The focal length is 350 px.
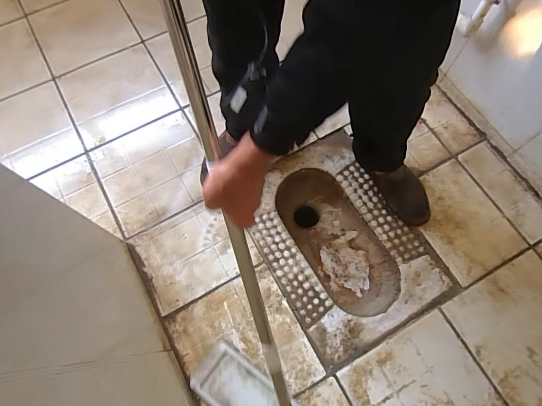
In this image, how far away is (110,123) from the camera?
1.07 m

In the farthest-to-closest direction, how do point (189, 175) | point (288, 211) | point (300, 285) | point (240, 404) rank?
point (288, 211) > point (189, 175) > point (300, 285) > point (240, 404)

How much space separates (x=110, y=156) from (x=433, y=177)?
36.91 inches

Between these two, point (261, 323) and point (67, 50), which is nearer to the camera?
point (261, 323)

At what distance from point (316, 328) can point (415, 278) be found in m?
0.29

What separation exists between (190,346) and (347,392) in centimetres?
38.5

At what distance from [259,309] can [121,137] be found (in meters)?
0.72

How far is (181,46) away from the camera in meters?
0.44

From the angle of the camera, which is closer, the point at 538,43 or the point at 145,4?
the point at 538,43

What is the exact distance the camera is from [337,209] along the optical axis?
108.1 centimetres

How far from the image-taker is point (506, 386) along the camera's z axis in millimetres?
809

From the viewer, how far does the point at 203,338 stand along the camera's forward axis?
84.8cm

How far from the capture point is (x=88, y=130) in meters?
1.06

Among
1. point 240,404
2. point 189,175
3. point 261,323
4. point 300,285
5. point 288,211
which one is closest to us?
point 261,323

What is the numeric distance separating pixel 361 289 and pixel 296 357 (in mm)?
285

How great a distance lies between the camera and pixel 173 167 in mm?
1015

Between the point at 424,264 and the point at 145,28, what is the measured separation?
1.17 meters

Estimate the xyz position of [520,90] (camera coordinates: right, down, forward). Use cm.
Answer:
(61.7, -27.7, 86.9)

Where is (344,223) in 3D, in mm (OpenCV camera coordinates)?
(225, 64, 1075)

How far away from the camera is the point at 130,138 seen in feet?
3.43

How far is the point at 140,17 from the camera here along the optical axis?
1.22 metres

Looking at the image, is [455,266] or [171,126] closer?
[455,266]

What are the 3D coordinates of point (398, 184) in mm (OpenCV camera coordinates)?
(345, -49, 946)
